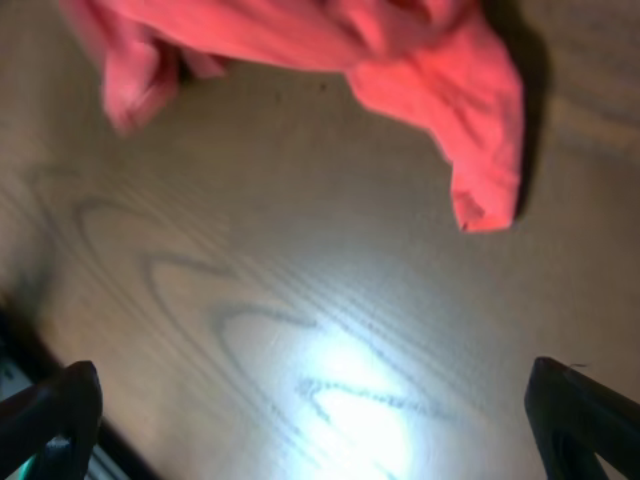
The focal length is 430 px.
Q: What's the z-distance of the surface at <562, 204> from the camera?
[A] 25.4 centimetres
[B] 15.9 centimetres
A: [A]
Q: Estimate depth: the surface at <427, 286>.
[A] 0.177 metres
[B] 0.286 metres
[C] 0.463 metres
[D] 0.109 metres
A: [B]
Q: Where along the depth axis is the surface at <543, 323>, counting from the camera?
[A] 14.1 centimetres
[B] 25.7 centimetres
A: [B]
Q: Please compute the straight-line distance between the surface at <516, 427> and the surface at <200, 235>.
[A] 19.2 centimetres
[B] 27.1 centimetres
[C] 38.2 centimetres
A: [B]
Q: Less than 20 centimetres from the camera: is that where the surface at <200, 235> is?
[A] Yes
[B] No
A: [B]
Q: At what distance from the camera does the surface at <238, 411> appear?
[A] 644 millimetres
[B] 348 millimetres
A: [B]
